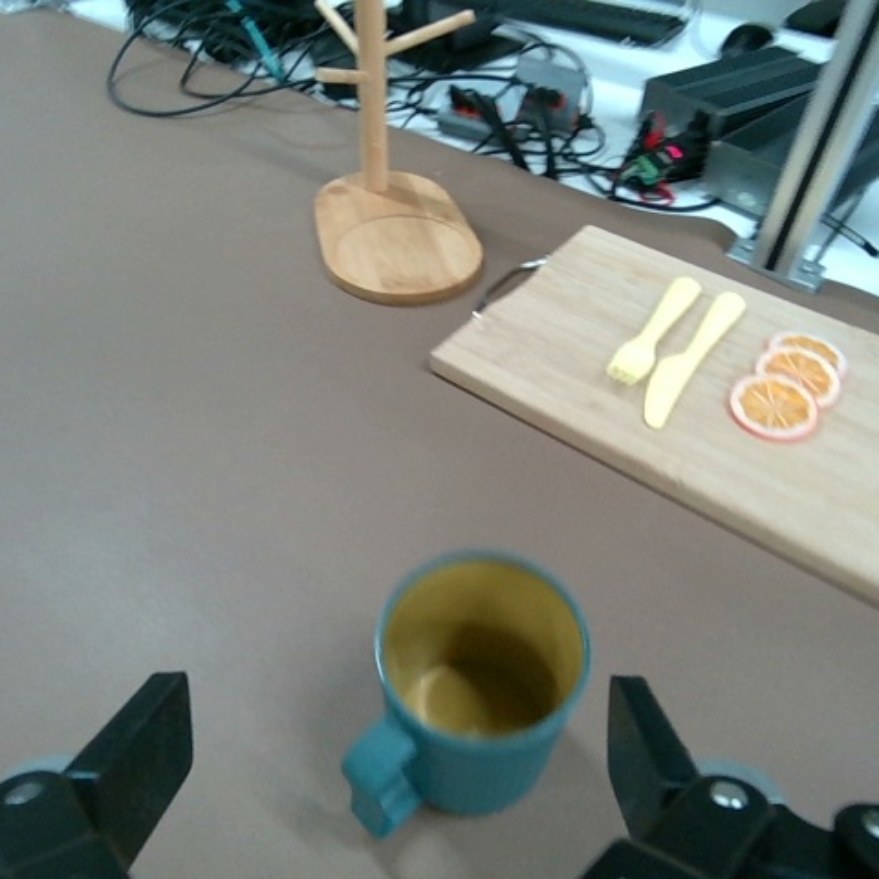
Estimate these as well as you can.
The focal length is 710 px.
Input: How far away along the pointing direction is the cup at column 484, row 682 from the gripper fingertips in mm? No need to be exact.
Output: 186
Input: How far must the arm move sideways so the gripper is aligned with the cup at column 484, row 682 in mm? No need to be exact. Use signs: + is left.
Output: -31
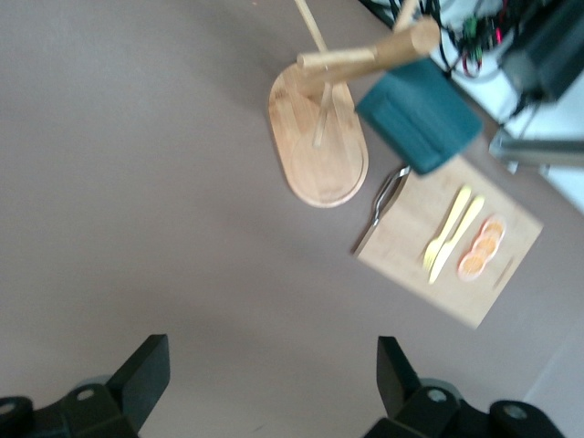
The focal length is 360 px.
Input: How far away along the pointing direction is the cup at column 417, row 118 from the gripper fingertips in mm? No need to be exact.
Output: 149
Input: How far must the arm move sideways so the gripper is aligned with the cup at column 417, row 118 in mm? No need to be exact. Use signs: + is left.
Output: -114
